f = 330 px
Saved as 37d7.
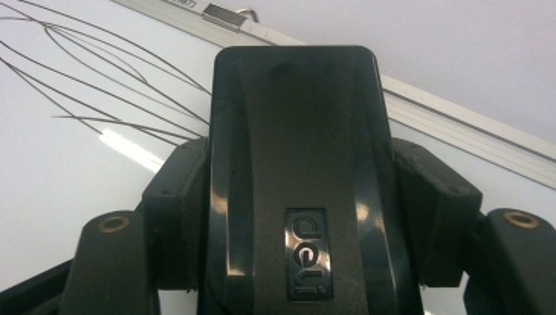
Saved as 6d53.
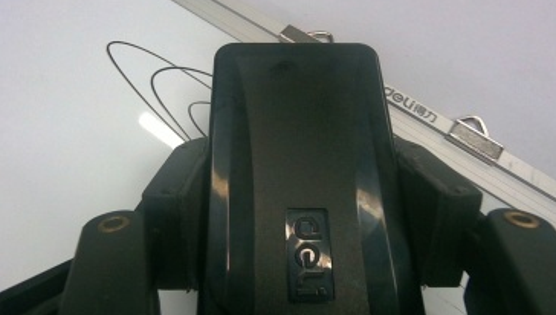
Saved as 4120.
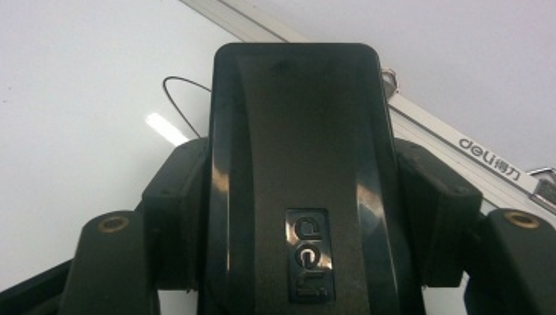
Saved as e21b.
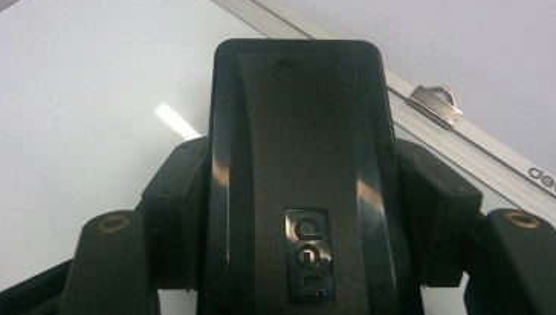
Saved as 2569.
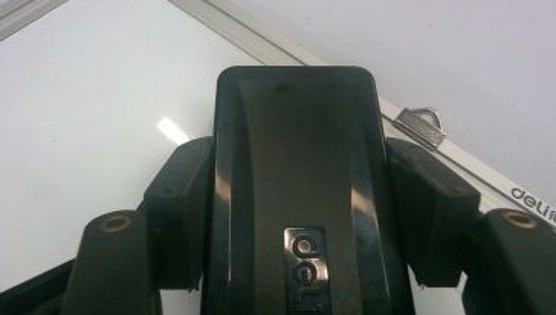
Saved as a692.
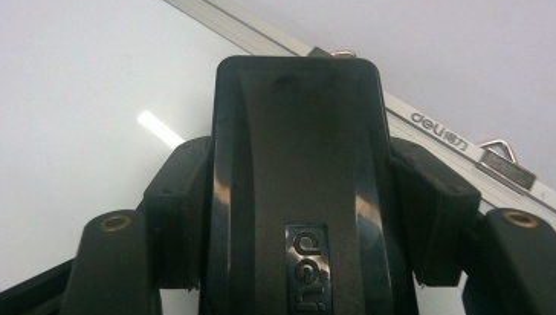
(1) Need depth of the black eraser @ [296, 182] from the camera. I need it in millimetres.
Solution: 83 millimetres
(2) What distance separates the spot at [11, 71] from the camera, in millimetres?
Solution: 125 millimetres
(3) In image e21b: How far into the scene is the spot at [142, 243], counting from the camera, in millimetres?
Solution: 62 millimetres
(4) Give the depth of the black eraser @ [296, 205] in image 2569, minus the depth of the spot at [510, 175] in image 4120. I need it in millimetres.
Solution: -30 millimetres
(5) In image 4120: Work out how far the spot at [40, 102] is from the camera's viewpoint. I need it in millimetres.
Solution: 117 millimetres
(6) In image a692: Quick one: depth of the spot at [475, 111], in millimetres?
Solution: 140 millimetres
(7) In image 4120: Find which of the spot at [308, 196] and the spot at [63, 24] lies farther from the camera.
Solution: The spot at [63, 24]
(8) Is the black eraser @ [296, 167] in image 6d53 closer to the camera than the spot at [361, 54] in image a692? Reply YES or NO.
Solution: YES
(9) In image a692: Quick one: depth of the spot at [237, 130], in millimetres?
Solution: 91 millimetres
